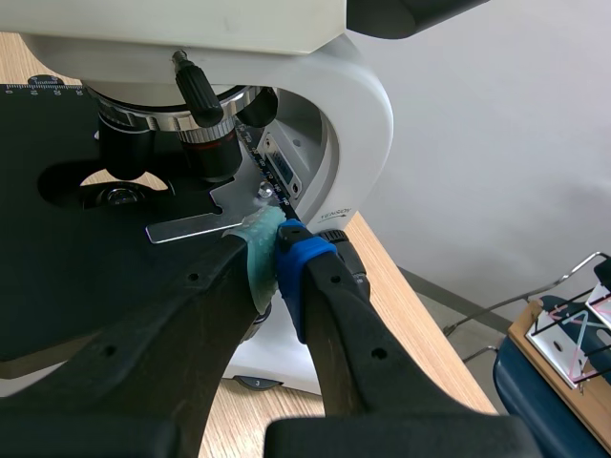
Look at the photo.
Hey, which is nearer the camera, the surface at (x=277, y=43) or the surface at (x=325, y=90)? the surface at (x=277, y=43)
Give me the depth of the surface at (x=389, y=212). roughly 50.8 inches
Not the pixel distance, the real one: how far is the surface at (x=352, y=124) from the surface at (x=557, y=346)? roughly 42.1 inches
In this image, which is closer: the surface at (x=352, y=124) or the surface at (x=557, y=346)? the surface at (x=352, y=124)
Which one's further back, the surface at (x=586, y=396) or the surface at (x=58, y=87)? the surface at (x=586, y=396)
